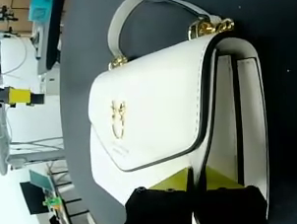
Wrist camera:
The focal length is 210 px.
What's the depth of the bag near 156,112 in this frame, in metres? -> About 0.13m.
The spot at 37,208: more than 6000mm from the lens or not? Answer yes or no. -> No.
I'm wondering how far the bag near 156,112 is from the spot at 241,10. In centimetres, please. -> About 10cm.
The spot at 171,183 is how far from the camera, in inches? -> About 4in.
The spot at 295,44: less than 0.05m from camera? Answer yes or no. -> No.
